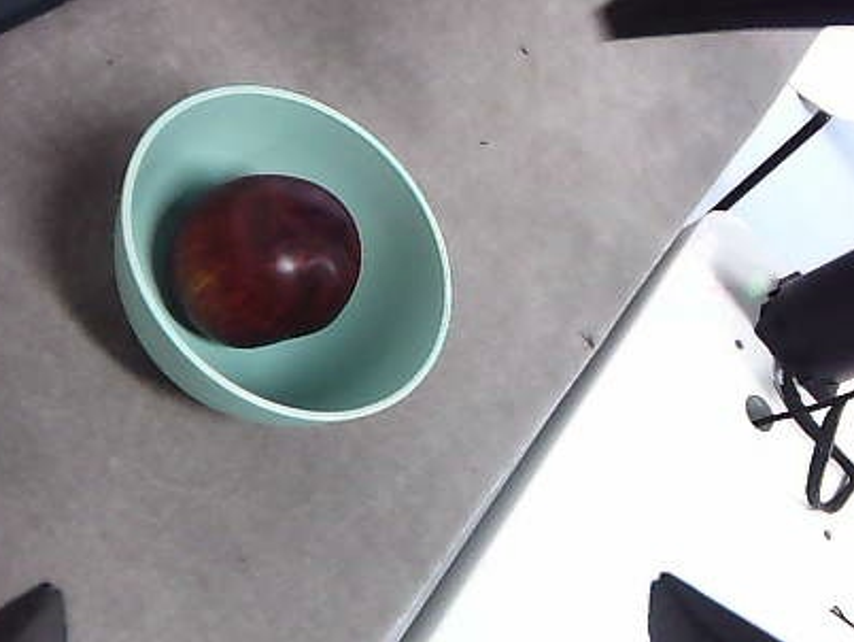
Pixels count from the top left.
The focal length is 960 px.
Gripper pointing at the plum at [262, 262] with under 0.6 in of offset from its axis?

no

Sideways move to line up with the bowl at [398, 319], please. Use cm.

My estimate is 1.3 cm to the right.

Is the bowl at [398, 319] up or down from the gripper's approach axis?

The gripper should go down.

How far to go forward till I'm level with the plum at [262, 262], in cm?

19.9 cm ahead.

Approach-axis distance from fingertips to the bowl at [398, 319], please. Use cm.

About 23.8 cm along the axis.

